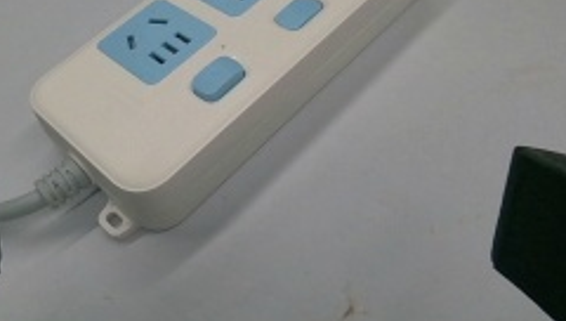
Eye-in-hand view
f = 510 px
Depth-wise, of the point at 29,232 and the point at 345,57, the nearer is the point at 29,232.
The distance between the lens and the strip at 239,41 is 182 mm.
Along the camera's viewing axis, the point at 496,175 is 185 mm out.
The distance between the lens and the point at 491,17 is 226 mm.
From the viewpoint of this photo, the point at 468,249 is 171 mm away.
